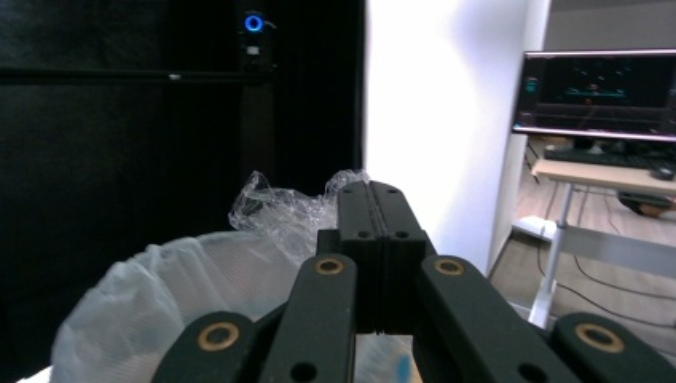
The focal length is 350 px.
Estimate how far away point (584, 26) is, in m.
2.50
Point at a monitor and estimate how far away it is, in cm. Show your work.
Pixel: (597, 94)
Edge pixels: (593, 51), (593, 138)
Apparent size = 138 - 51 = 87 px
True size ≈ 34.1 cm
Depth = focal length * true size / apparent size = 350 * 34.1 / 87 = 137.2 cm
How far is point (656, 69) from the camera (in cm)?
126.1
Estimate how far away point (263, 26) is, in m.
1.35
